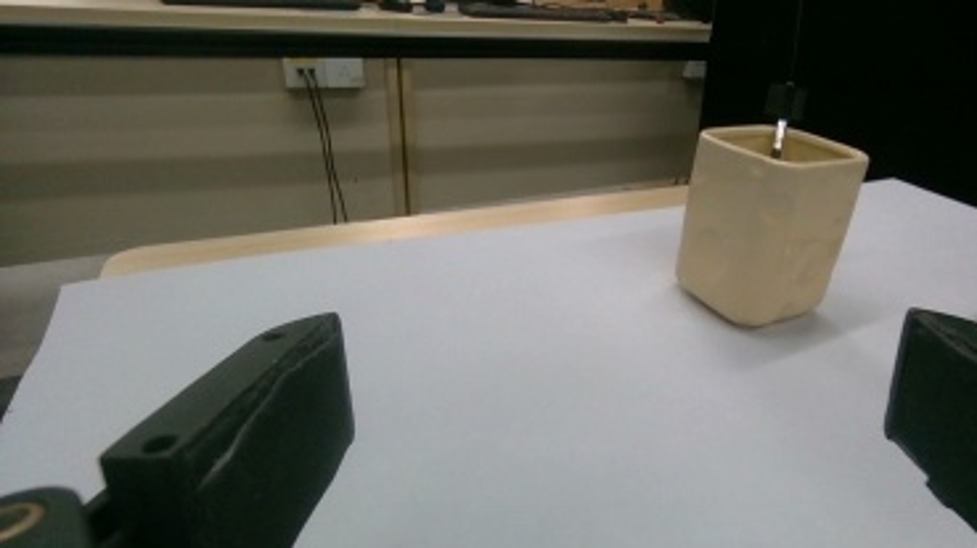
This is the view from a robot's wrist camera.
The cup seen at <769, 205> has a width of 96 mm.
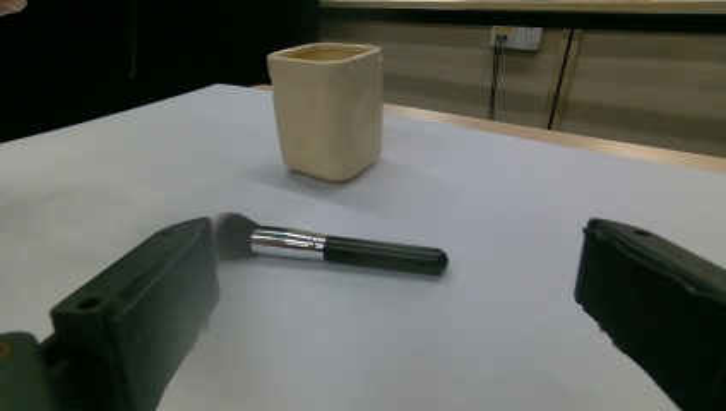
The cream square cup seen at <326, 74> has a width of 95 mm.
